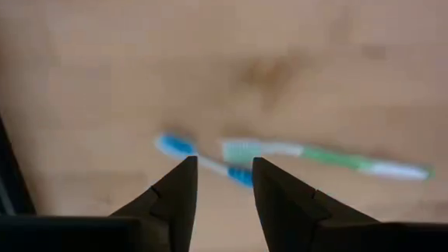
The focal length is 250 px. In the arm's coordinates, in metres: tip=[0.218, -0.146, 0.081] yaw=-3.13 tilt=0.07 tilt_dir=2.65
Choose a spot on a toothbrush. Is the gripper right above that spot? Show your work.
Toothbrush: at (242, 149)
Spot straight below the gripper: (207, 103)
Error right in the picture: about 0.029 m
Error up in the picture: about -0.038 m
Picture right, in the arm's axes = (cos(yaw), sin(yaw)) = (cos(-3.13), sin(-3.13)) = (-1.000, -0.012)
Picture up, in the arm's axes = (-sin(yaw), cos(yaw)) = (0.012, -1.000)
Move = error right * picture right + error up * picture up = 0.029 * (-1.000, -0.012) + (-0.038) * (0.012, -1.000) = (-0.029, 0.038) m
Target = tip + move = (0.218, -0.146) + (-0.029, 0.038) = (0.189, -0.108) m
Distance to move = sqrt((-0.029)^2 + 0.038^2) = 0.048 m
Lined up (within 0.02 m)? 0.048 >= 0.02, so no
